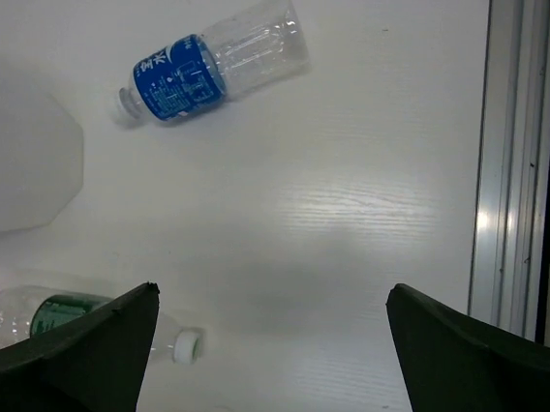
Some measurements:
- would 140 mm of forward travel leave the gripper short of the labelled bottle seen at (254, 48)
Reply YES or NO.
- YES
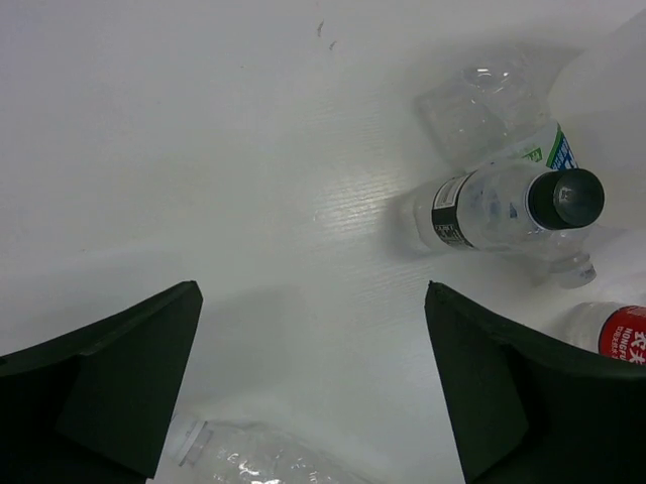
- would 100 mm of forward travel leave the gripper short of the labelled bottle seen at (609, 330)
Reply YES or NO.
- NO
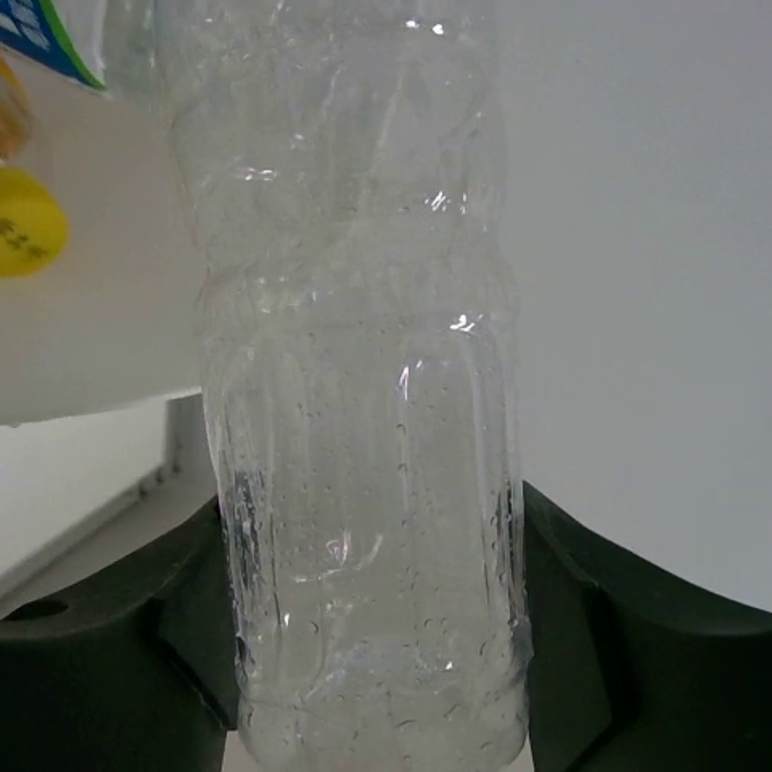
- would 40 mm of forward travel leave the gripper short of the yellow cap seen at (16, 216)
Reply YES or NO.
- YES
